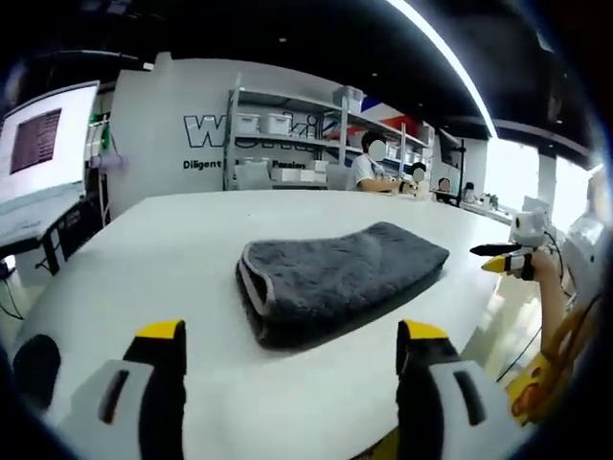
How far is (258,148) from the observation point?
254.1 centimetres

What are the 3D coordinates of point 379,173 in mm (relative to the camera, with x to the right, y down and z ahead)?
(696, -527, 1697)

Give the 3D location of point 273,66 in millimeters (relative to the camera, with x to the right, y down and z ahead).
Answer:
(-445, -2475, 2260)

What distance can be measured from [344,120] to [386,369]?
300.1 centimetres

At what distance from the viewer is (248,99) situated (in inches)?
85.43

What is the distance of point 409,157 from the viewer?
375.2cm

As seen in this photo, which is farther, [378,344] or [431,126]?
[431,126]

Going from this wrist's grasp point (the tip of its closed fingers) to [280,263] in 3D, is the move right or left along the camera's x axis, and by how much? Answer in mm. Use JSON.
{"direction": "left", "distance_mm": 27}

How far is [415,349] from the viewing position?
6.6 cm

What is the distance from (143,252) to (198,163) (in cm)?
226.8

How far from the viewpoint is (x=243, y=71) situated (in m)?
2.07

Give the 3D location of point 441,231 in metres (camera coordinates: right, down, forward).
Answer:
(0.505, -0.002, 0.618)

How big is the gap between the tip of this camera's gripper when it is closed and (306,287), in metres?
0.08

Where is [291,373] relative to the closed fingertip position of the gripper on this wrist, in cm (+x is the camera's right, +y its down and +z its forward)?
(-0.8, 7.3, 2.1)

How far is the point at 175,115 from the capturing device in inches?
71.02

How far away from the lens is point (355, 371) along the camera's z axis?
5.80 inches

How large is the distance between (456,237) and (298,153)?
2.65m

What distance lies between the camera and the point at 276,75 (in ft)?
7.65

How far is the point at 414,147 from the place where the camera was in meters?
3.90

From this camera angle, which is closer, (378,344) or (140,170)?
(378,344)

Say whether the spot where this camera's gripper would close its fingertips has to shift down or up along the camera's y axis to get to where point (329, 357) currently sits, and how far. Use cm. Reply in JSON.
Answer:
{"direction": "down", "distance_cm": 6.9}

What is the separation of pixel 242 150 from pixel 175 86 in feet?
4.41

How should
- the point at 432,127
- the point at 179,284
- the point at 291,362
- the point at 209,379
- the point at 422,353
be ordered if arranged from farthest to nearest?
the point at 432,127, the point at 179,284, the point at 291,362, the point at 209,379, the point at 422,353

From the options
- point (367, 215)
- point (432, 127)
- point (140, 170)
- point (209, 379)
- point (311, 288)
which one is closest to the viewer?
point (209, 379)

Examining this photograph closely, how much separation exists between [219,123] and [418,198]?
2.42 meters

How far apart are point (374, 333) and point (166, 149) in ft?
8.73
